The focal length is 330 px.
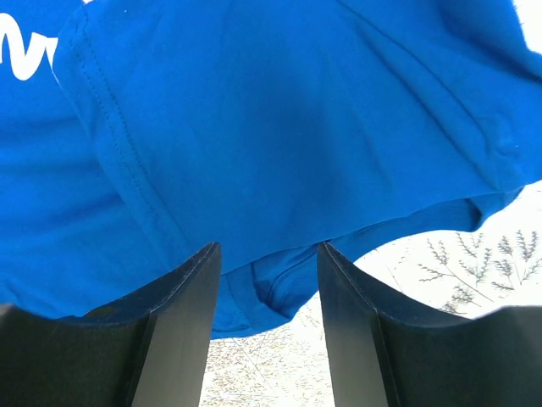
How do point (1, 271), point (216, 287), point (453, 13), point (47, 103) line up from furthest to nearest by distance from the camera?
point (1, 271), point (47, 103), point (453, 13), point (216, 287)

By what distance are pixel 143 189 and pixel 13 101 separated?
0.279 ft

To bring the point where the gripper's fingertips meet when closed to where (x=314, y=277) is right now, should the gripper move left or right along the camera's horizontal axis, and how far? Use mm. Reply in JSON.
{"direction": "right", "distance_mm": 29}

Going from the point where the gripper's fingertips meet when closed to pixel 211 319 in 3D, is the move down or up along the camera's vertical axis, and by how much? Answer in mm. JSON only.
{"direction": "down", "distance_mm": 23}

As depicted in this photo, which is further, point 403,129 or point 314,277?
point 314,277

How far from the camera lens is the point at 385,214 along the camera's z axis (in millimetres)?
189

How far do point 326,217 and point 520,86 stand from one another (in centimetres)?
11.3

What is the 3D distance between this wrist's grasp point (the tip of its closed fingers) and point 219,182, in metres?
0.055

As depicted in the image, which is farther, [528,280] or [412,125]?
[528,280]

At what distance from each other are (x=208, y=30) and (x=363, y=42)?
0.077m

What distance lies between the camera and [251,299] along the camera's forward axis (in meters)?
0.205

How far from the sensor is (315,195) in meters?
0.189

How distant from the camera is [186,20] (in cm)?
16.2

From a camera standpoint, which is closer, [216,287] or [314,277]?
[216,287]

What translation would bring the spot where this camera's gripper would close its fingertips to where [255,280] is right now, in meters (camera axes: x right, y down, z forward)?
(-0.009, 0.027, 0.060)

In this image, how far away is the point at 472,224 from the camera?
0.199 meters

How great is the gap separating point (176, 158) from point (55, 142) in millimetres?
71

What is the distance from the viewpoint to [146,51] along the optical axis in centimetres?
16.2

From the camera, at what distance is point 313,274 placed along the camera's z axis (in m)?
0.210

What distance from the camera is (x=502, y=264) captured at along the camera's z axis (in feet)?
0.717

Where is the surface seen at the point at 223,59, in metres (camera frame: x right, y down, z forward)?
(-0.024, -0.075, 0.168)

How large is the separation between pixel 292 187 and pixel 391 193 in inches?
2.17

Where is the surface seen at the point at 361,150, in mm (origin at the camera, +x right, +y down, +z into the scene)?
(48, -30, 179)

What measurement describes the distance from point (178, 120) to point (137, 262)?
9.7 centimetres

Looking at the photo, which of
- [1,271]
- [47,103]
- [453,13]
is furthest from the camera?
[1,271]

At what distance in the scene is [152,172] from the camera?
0.176 m

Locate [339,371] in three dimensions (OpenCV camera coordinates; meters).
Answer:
(0.021, 0.050, 0.101)
